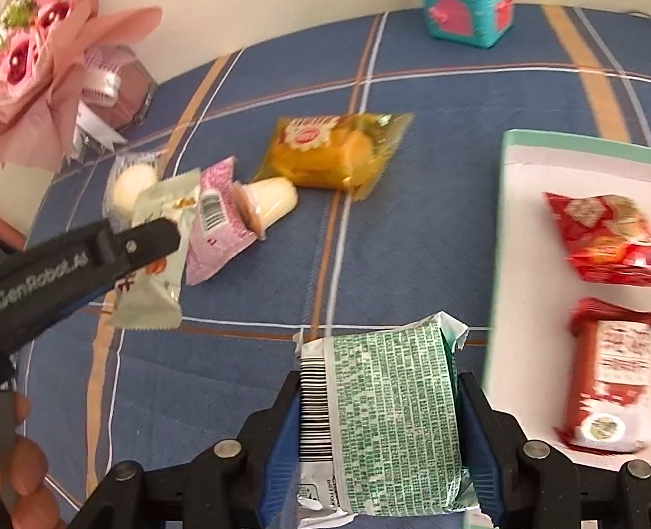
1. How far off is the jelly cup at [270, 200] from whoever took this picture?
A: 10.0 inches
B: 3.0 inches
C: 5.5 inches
A
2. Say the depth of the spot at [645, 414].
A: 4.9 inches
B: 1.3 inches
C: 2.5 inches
A
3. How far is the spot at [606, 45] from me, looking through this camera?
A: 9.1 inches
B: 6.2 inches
A
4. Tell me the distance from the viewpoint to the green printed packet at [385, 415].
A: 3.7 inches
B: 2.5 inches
A
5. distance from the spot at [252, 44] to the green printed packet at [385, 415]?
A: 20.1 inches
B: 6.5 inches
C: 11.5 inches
A
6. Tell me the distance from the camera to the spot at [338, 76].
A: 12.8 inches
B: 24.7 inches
A
